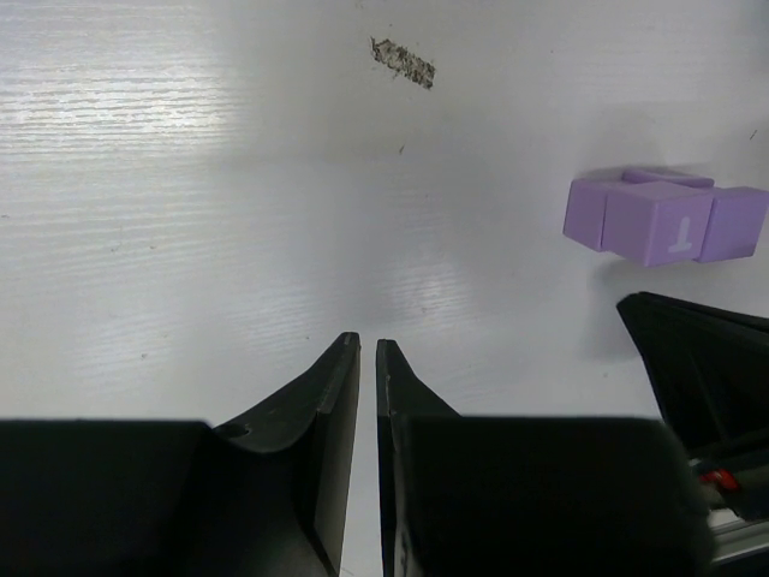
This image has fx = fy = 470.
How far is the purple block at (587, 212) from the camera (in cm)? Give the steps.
Actual span ≈ 3.1 cm
Endpoints: (581, 242), (594, 181)
Apparent span = √((594 - 581)² + (242 - 181)²) = 62 px
Distance = focal length × actual span / apparent span = 470 × 3.1 / 62 = 23.5 cm
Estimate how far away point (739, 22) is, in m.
0.23
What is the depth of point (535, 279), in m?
0.26
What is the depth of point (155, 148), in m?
0.19
